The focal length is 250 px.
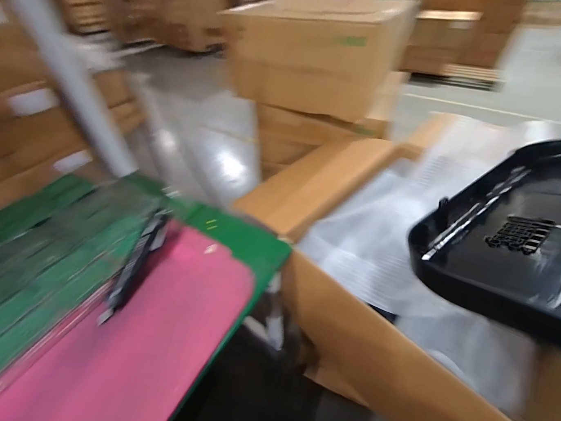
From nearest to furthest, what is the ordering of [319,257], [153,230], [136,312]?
[136,312] → [153,230] → [319,257]

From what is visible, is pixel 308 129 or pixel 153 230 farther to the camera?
pixel 308 129

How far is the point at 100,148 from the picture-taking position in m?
0.72

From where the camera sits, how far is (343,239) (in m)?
0.63

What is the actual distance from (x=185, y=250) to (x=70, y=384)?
0.26 meters

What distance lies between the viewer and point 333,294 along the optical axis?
52.9 centimetres

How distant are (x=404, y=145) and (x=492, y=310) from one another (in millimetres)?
592

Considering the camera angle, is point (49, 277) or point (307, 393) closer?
point (49, 277)

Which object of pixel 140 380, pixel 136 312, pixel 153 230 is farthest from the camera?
pixel 153 230

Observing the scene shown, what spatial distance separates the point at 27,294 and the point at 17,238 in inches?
7.24

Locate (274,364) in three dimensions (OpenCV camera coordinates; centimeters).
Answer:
(-2.1, 56.5, 91.1)

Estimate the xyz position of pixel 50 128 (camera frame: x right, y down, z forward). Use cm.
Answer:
(-97.3, -34.4, 105.3)

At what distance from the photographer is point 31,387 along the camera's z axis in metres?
0.38

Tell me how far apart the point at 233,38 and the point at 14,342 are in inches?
38.19

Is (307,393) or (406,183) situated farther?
(307,393)

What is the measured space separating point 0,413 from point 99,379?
12.8 cm

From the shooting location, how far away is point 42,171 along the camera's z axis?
1.08 meters

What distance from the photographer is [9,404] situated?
1.193ft

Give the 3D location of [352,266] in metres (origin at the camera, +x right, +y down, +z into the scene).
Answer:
(0.171, 0.133, 0.585)

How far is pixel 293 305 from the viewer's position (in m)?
0.66

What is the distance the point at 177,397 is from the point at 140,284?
21.3 cm

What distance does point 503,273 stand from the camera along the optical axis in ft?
1.20

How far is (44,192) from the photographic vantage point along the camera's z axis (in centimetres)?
64.6
